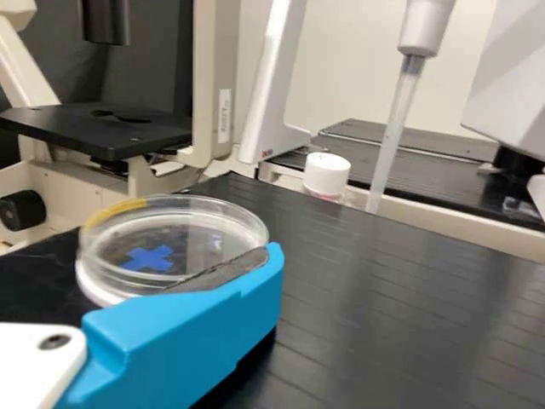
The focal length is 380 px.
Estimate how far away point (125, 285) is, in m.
0.141
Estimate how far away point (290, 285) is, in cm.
16.2
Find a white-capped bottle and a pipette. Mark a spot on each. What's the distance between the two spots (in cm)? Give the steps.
White-capped bottle: pixel (326, 175), depth ≈ 27.1 cm
Pipette: pixel (409, 95), depth ≈ 26.3 cm
Difference in the image plane ≈ 7.7 cm
Depth difference = 27.1 - 26.3 = 0.8 cm
Straight-line distance = sqrt(difference in the image plane^2 + depth difference^2) = sqrt(7.7^2 + 0.8^2) = 7.7 cm
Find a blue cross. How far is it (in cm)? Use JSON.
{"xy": [148, 258], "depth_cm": 15.5}
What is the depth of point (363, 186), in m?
0.297
